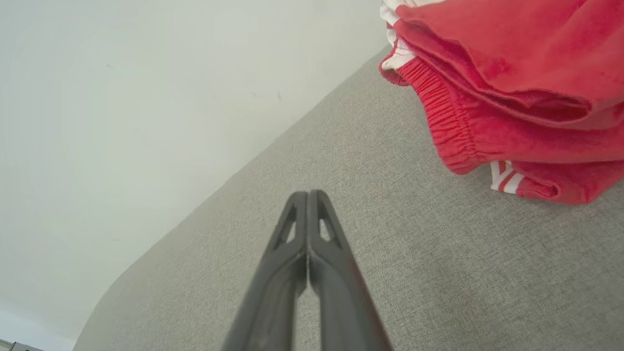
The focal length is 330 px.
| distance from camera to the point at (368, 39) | 57.2cm |
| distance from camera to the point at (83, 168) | 68.7cm |
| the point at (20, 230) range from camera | 76.7cm |
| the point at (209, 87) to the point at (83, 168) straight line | 34.1cm |
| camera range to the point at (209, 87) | 60.7cm |
